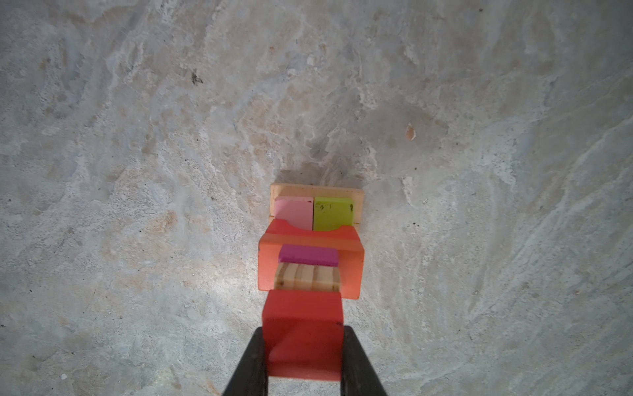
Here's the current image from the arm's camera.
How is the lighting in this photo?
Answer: The lighting is rather dim, with darker corners and a soft bright patch on the surface.
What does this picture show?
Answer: A dark gripper at the bottom edge is at a red block, with other colourful blocks and plain wooden pieces grouped beside it on a mottled grey stone-like surface.
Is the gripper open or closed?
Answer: Closed around a red block
The lime bar at <332, 213> closer than 30 cm to the lens?
Answer: Yes
